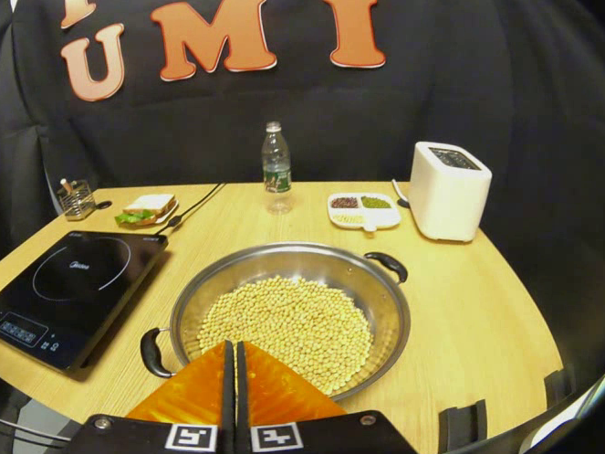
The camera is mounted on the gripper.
What distance is the white appliance at pixel 450,190 from the camera at?
Answer:
It's about 0.462 m away.
I'm wondering how far the white appliance at pixel 450,190 is from the induction cooktop at pixel 71,292.
Answer:
roughly 0.627 m
Tell me the distance from the viewpoint to the small rack at pixel 76,199.
Answer:
The small rack at pixel 76,199 sits about 0.562 m away.
What's the depth of the divided dish at pixel 364,210 in this frame?
Answer:
Looks like 0.622 m.
Can you tell how far the pot at pixel 377,282 is from the camera?
Answer:
0.339 m from the camera.
What distance separates the induction cooktop at pixel 71,292 from the camera?
Answer:
Somewhere near 0.309 m.
What depth does the camera see the sandwich at pixel 144,208 at?
Answer:
I'd say 0.576 m.
